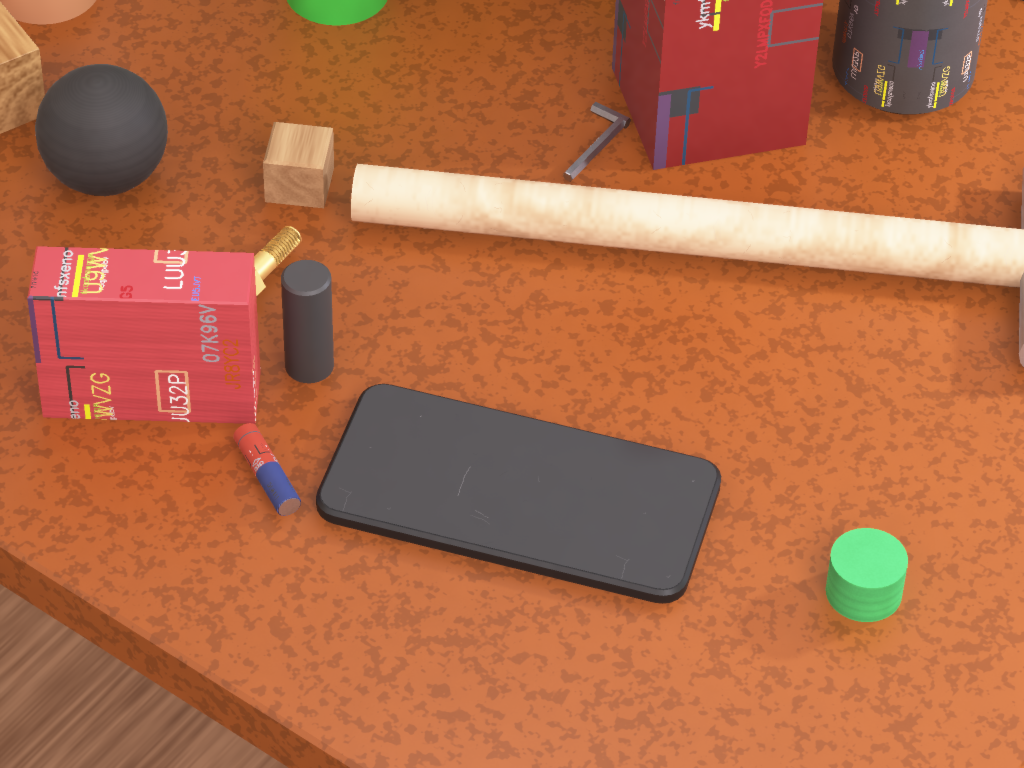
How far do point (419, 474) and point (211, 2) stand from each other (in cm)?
30.9

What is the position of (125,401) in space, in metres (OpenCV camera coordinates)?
(-0.157, 0.007, 1.314)

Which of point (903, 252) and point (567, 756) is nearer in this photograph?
point (567, 756)

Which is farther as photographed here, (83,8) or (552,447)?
(83,8)

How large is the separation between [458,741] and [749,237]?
27.7cm

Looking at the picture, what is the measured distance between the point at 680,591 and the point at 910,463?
0.396 ft

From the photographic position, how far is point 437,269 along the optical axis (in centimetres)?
138.5

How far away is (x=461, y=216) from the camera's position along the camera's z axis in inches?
54.44

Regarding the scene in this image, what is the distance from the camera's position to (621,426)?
1.327m

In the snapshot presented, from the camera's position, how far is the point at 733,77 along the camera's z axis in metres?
1.398

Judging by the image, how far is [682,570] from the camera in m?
1.266

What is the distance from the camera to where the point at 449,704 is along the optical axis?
48.46 inches

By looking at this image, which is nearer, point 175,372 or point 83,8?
point 175,372

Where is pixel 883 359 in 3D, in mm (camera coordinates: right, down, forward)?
(155, -10, 1355)

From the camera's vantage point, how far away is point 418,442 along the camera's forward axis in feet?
4.291

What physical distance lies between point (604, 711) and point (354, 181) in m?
0.281

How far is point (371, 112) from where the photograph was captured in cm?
145.0
